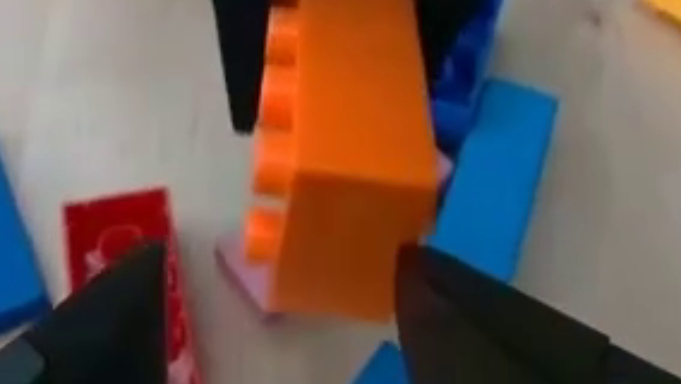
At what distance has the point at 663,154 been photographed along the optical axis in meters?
0.279

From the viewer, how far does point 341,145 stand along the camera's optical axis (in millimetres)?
104

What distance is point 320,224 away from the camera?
0.107 m

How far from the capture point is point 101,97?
10.33 inches

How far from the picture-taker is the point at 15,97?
0.258 meters

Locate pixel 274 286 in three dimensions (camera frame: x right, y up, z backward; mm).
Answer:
(-10, -14, -116)

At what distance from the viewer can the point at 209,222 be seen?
0.245m

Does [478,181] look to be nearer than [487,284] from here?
No

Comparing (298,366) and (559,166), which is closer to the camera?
(298,366)

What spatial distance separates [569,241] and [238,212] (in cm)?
10.3

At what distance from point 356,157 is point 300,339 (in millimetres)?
138

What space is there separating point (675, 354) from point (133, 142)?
0.574 feet

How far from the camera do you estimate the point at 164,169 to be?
9.92 inches

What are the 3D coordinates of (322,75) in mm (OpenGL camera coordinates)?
(-3, 17, -113)

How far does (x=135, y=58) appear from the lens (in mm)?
272

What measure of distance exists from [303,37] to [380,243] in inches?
1.33

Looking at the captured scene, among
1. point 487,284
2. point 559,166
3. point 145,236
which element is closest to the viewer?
point 487,284

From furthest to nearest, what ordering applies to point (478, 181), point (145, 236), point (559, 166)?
point (559, 166) > point (478, 181) > point (145, 236)

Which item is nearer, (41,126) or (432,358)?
(432,358)

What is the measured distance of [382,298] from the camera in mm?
117

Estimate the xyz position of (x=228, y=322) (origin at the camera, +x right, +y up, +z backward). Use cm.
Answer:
(-3.4, -3.9, -23.1)

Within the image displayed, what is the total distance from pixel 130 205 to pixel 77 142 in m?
0.047
